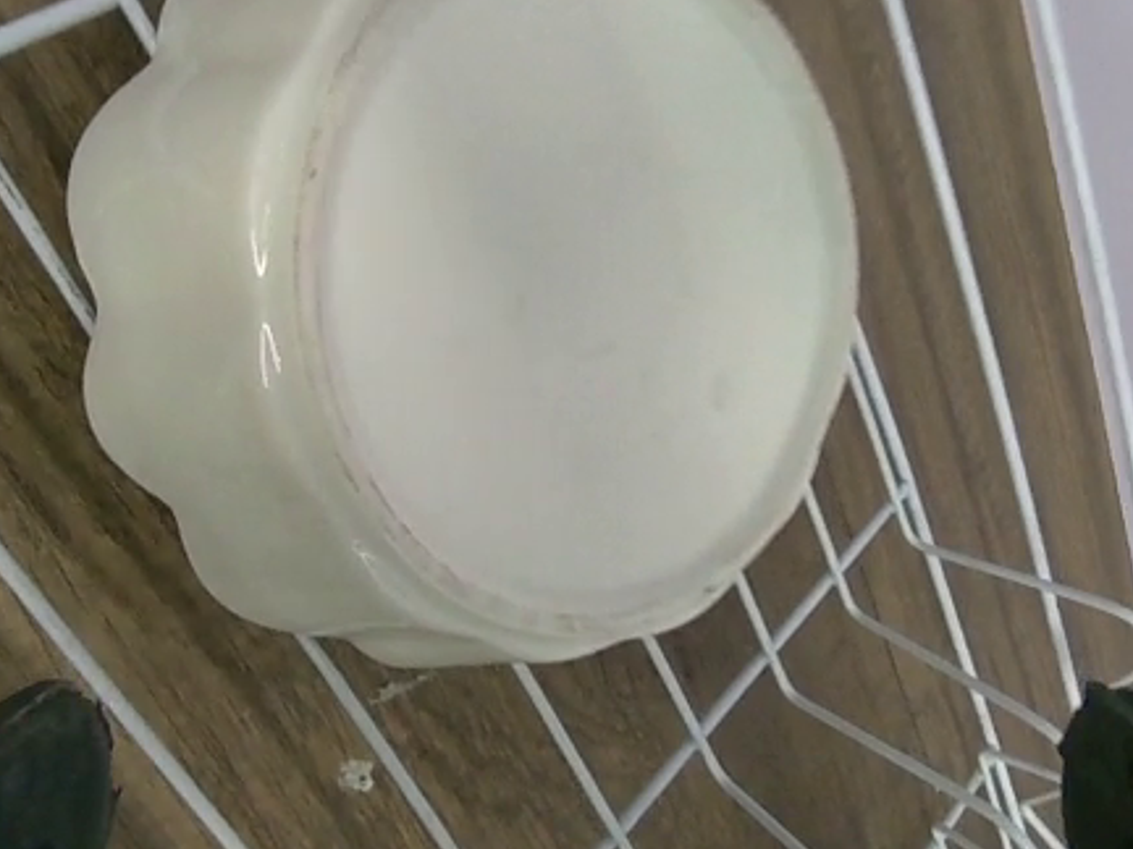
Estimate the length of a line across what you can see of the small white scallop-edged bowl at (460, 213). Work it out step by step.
True span ≈ 12.8 cm
Edges: (96, 290), (853, 255)
Span in the image = √((853 - 96)² + (290 - 255)²) = 758 px
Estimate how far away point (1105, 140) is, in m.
0.369
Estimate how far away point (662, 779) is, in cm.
26.4
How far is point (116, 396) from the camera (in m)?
0.145
